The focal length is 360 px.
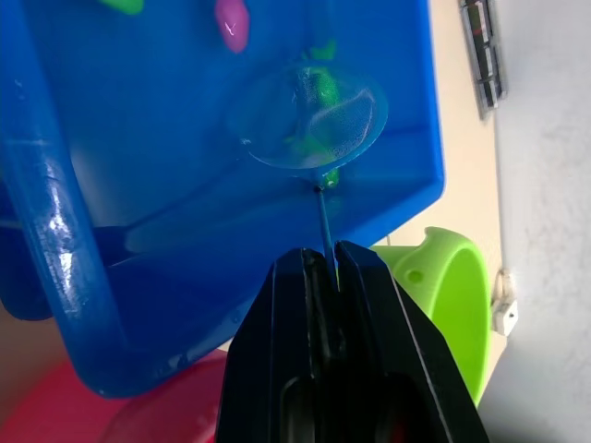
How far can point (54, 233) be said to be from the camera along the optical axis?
0.075 metres

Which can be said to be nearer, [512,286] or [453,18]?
[453,18]

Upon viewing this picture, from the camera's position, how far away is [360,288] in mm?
69

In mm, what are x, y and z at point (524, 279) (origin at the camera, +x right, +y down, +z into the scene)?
(389, 101, 606)

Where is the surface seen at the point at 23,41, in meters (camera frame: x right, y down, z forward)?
(-0.055, -0.036, 0.072)

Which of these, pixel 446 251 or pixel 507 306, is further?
pixel 507 306

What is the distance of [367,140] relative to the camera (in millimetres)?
170

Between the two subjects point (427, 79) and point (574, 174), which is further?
point (574, 174)

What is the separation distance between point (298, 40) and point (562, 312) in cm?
64.2

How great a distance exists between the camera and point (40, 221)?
0.239ft

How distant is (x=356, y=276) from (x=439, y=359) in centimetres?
2.1

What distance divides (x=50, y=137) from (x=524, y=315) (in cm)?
74.8

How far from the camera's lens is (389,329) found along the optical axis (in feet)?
0.202

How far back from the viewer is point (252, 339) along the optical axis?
6.3cm

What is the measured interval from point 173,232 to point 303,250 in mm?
94

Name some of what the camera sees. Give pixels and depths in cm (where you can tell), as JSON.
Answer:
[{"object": "net", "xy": [314, 116]}, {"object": "green fish", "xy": [319, 89], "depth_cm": 18.7}]

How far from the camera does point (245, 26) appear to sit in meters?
0.183

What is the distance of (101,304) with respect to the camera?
0.081m
